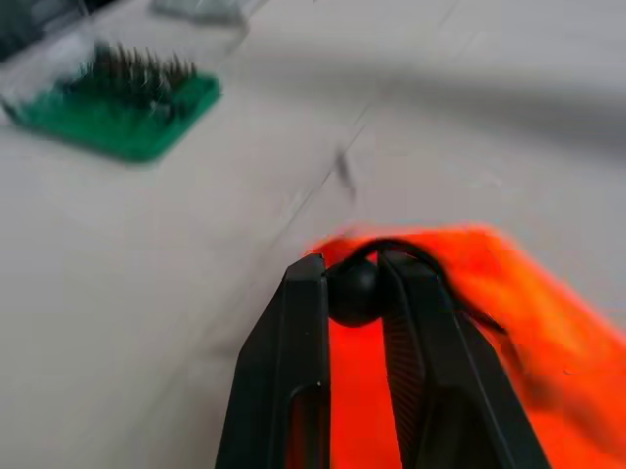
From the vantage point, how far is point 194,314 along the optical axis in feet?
0.650

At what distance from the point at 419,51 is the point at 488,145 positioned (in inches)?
5.53

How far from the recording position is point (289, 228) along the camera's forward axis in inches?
9.08

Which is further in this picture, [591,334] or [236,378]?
[591,334]

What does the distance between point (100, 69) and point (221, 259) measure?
0.743 feet

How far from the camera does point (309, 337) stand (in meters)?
0.064

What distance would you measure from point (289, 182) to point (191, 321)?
0.110 m

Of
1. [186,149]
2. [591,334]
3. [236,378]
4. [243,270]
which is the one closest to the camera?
[236,378]

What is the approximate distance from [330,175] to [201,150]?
0.325 feet

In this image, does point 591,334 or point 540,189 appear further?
point 540,189

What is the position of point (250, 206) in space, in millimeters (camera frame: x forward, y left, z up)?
(243, 39, 19)

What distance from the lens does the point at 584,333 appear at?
0.160 m

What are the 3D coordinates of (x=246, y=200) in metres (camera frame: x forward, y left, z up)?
(0.246, 0.042, 0.023)

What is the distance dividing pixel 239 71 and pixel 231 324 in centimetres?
24.9

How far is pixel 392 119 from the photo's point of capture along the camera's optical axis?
290mm

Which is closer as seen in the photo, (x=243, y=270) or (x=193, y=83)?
(x=243, y=270)

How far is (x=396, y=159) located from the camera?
0.858ft

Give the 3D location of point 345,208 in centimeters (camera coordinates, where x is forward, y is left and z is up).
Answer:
(23.7, -2.0, 1.7)

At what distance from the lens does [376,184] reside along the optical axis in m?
0.248

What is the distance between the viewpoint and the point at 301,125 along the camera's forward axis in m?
0.292

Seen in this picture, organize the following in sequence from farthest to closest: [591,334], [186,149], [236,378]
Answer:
[186,149], [591,334], [236,378]

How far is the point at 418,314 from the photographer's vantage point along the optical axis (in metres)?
0.068

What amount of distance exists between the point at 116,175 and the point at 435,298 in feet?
0.854
